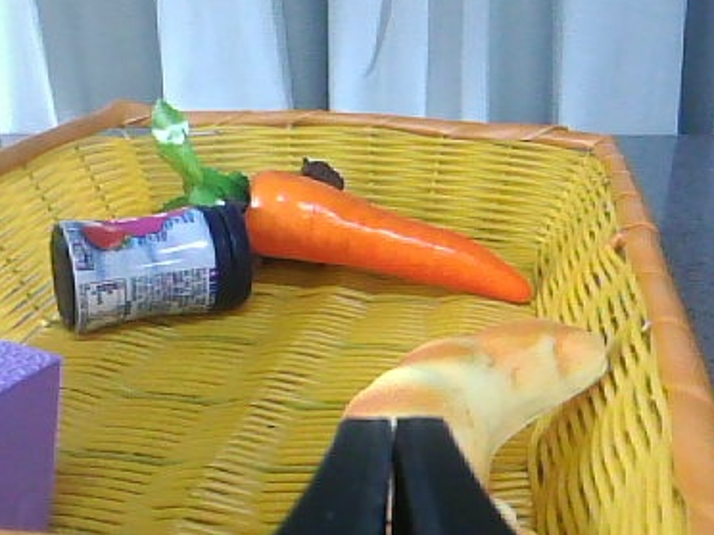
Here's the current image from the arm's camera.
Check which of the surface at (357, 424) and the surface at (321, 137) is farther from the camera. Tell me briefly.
The more distant is the surface at (321, 137).
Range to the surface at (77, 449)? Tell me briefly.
Looks like 333 mm.
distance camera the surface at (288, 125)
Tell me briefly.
Roughly 532 mm from the viewpoint.
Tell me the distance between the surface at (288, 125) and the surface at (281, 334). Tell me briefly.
I'd say 160 mm.
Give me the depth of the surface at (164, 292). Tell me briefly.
Around 404 mm.
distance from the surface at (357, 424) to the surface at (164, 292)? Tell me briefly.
That's roughly 303 mm.
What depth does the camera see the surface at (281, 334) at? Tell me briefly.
About 414 mm.
